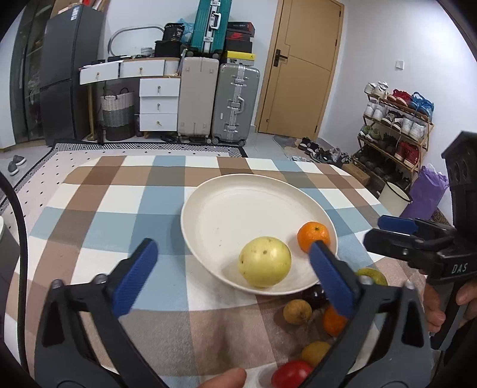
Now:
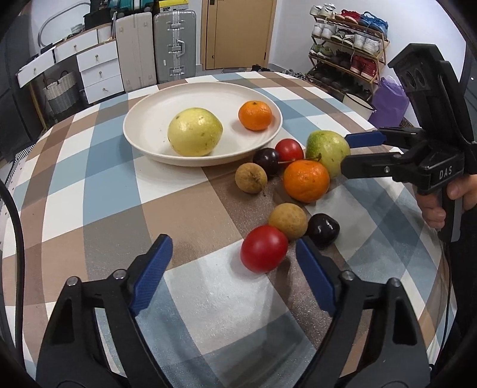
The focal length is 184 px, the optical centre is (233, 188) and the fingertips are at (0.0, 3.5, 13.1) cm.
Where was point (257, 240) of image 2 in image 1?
[288, 371]
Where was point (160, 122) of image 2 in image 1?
[218, 218]
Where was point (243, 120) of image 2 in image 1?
[301, 242]
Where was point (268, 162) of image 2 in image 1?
[316, 298]
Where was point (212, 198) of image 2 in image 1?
[258, 322]
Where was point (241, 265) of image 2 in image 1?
[269, 385]
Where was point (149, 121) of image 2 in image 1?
[206, 211]
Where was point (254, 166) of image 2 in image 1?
[305, 306]
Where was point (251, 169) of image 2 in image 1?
[301, 309]
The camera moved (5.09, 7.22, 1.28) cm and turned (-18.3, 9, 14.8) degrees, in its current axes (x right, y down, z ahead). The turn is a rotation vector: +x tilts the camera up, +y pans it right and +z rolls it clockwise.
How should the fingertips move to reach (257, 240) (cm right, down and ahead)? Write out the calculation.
In image 1: (288, 371)
Lens distortion: too large to triangulate
Depth by eye ≈ 13.2 cm
Right of the camera ≈ 1.7 cm
Down from the camera ≈ 3.9 cm
Offset = (right, down, depth) − fingertips = (1.7, 3.9, 13.2) − (0.0, 3.5, 13.1) = (1.7, 0.4, 0.1) cm
Between the fingers? yes
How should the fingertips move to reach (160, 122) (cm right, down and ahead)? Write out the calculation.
In image 1: (218, 218)
Lens distortion: too large to triangulate
Depth by eye ≈ 26.7 cm
Right of the camera ≈ -11.8 cm
Down from the camera ≈ -10.6 cm
Offset = (right, down, depth) − fingertips = (-11.8, -10.6, 26.7) − (0.0, 3.5, 13.1) = (-11.8, -14.1, 13.6) cm
Between the fingers? no
